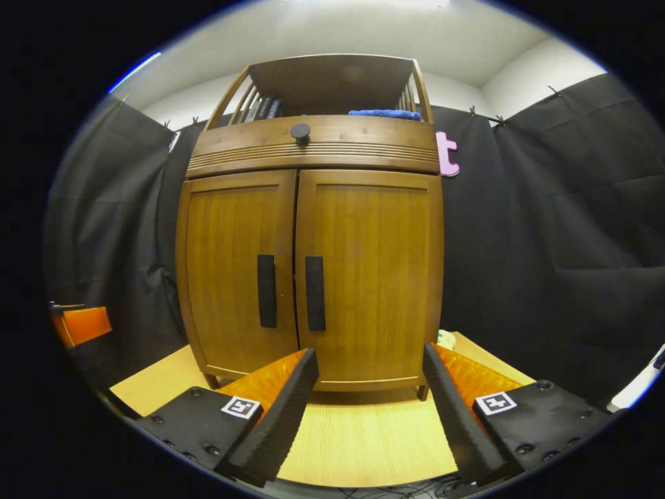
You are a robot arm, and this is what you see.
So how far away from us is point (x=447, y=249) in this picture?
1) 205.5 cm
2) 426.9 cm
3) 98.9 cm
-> 3
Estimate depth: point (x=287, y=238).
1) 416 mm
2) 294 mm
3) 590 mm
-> 1
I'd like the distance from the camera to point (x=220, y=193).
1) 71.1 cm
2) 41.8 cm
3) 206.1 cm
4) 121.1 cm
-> 2
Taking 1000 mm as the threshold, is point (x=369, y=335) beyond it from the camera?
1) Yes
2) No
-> 2
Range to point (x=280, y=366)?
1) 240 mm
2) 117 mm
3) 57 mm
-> 2
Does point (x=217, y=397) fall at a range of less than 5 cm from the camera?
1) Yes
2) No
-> 2
